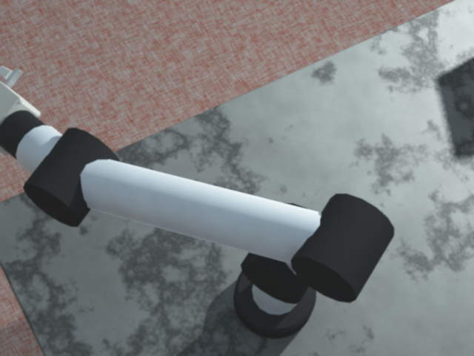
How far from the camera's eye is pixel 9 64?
2521 millimetres

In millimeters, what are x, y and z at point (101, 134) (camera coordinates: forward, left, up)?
(2464, 309, 98)

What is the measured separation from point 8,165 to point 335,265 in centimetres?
147.4

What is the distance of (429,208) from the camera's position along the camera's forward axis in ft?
4.727

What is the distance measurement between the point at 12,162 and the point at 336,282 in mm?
1461

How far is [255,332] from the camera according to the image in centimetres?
134.1

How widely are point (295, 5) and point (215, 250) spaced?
1368 mm

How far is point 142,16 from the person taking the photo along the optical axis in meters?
2.603

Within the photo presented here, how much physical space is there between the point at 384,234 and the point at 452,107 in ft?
1.488

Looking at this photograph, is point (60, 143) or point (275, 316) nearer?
point (60, 143)

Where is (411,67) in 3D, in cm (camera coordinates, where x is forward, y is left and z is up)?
(152.9, -24.6, 15.5)

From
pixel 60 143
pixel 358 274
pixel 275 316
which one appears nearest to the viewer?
pixel 358 274

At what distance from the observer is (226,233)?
44.93 inches

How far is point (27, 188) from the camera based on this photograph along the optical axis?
1216 mm

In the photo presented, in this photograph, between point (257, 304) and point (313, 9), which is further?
point (313, 9)

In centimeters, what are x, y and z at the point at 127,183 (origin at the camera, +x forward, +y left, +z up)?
(118.0, 12.0, -0.6)

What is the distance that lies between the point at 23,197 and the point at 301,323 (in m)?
0.393

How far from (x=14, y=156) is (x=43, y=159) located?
59mm

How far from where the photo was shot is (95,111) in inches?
97.92

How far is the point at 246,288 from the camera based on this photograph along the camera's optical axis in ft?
4.389

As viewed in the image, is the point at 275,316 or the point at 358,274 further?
the point at 275,316

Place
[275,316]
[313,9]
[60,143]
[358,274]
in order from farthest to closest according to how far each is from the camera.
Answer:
[313,9], [275,316], [60,143], [358,274]

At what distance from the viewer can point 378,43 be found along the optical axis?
1.542 metres
